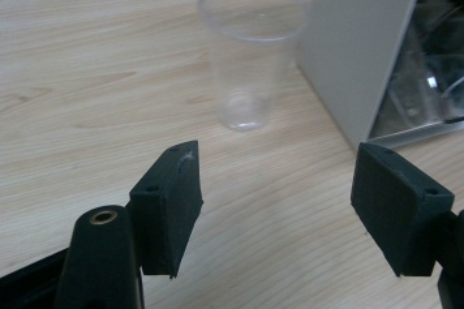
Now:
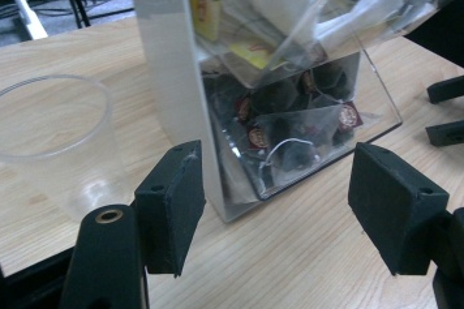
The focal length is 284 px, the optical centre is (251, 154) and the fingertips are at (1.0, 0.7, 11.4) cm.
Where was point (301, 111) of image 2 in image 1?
out of view
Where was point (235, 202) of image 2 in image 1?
[386, 134]
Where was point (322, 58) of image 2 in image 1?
out of view
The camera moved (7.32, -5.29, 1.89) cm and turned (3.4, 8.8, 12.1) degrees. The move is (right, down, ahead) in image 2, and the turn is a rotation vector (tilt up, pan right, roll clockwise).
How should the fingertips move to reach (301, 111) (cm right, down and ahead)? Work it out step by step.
Same point in image 1: out of view, so can't triangulate
Estimated depth: about 19.1 cm
Right of the camera = (x - centre x) * depth / focal length = (301 - 251) * 19.1 / 284 = 3.4 cm
Down from the camera = (y - centre y) * depth / focal length = (111 - 154) * 19.1 / 284 = -2.9 cm
From the fingertips = (right, down, depth) - fingertips = (3.4, -2.9, 19.1) - (1.0, 0.7, 11.4) = (2.4, -3.6, 7.7) cm
Between the fingers? no
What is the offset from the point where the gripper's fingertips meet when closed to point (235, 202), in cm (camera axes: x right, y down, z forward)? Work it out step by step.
Same point in image 1: (386, 134)
Lens distortion: small
Corrected for the turn = (386, 134) rotated by (-3.4, -8.8, -12.1) degrees = (331, 130)
Shift in x = 331 - 235 = 96 px
Pixels from centre = 331 - 251 = 80 px
Depth = (focal length * move right - pixels from centre * move ahead) / shift = (284 * 7.32 - 80 * 1.89) / 96 = (2078.88 - 151.2) / 96 = 1927.68 / 96 = 20.1 cm
Right of the camera = (x - centre x) * depth / focal length = (235 - 251) * 20.1 / 284 = -1.1 cm
Down from the camera = (y - centre y) * depth / focal length = (202 - 154) * 20.1 / 284 = 3.4 cm
From the fingertips = (right, down, depth) - fingertips = (-1.1, 3.4, 20.1) - (1.0, 0.7, 11.4) = (-2.1, 2.7, 8.7) cm
Between the fingers? no
